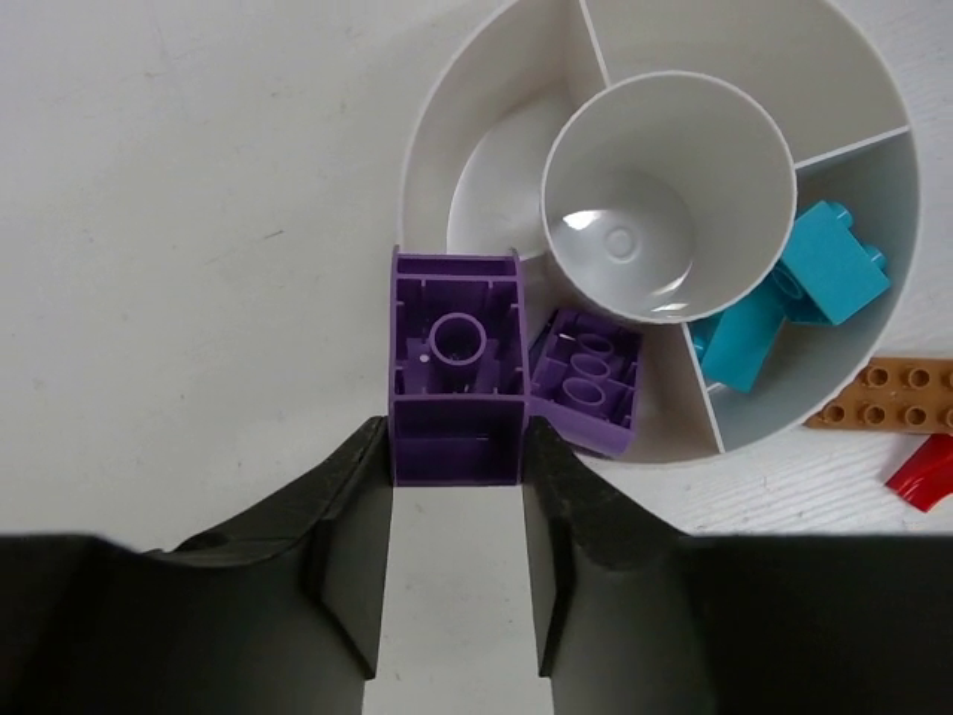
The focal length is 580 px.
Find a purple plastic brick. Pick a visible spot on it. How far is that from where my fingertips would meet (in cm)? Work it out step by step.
Where the fingertips would meet: pixel (457, 429), depth ≈ 14.9 cm
Purple plastic brick: pixel (457, 323), depth ≈ 14.2 cm
Ahead = object depth - fingertip depth = 14.2 - 14.9 = -0.7 cm
Right of the fingertips ≈ 0.0 cm
Down from the fingertips ≈ -2.6 cm
Total distance = sqrt(ahead^2 + right^2 + down^2) = sqrt((-0.7)^2 + 0.0^2 + (-2.6)^2) = 2.7 cm
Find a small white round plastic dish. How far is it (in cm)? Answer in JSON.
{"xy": [514, 85], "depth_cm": 22.2}
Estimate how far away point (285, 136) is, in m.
0.273
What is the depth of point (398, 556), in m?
0.283
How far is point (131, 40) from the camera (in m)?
0.279
